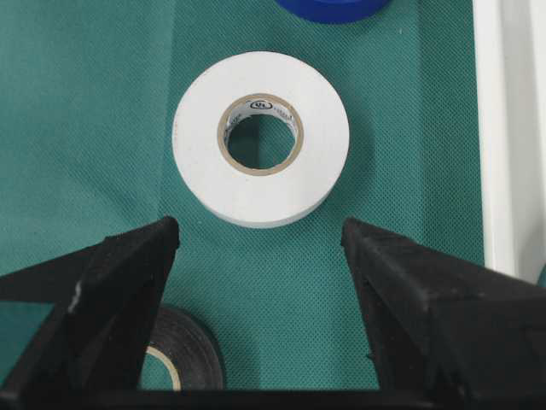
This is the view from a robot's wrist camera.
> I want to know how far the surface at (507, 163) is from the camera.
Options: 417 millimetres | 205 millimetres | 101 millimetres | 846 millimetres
205 millimetres
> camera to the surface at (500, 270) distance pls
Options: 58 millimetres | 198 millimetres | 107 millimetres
198 millimetres
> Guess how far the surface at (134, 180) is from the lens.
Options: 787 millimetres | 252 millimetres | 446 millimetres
252 millimetres
